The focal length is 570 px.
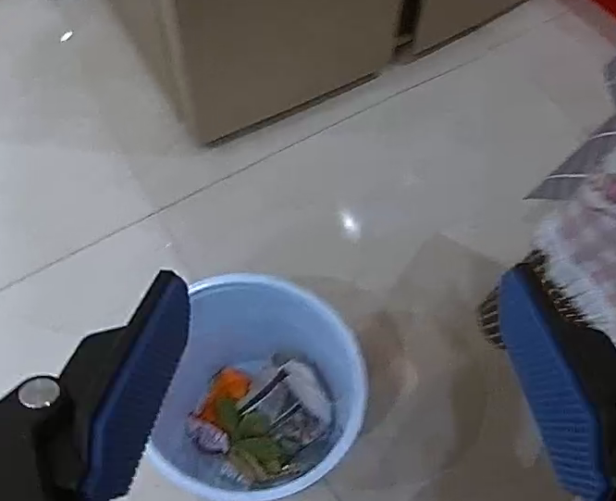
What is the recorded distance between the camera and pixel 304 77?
3.152 feet

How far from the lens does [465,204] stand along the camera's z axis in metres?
0.957

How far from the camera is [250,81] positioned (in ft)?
2.929

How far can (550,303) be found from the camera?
10.2cm

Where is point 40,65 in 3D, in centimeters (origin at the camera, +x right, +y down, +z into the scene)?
(-58.5, -37.1, 108.4)

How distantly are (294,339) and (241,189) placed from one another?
0.352 metres

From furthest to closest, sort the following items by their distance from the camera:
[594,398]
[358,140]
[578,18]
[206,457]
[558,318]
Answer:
[578,18], [358,140], [206,457], [558,318], [594,398]

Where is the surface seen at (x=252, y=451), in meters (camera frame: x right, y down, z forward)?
(-0.076, 0.276, 0.743)

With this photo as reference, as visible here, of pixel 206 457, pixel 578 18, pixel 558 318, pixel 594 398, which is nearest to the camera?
pixel 594 398

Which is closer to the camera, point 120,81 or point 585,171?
point 585,171

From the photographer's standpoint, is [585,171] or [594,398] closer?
[594,398]

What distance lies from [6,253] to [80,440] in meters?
0.955

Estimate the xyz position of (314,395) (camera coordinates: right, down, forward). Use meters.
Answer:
(0.006, 0.188, 0.718)

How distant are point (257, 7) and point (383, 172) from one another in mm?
368

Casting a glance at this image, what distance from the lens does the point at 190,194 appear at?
3.141 ft

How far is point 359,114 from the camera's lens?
1042mm

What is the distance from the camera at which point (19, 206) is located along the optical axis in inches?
36.88

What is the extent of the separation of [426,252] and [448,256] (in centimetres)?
3.6

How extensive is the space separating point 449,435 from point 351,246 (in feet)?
1.108

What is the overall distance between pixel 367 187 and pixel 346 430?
51.9cm

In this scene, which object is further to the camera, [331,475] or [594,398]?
[331,475]

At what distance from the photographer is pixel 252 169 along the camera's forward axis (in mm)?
983

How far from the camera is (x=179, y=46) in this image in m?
0.754
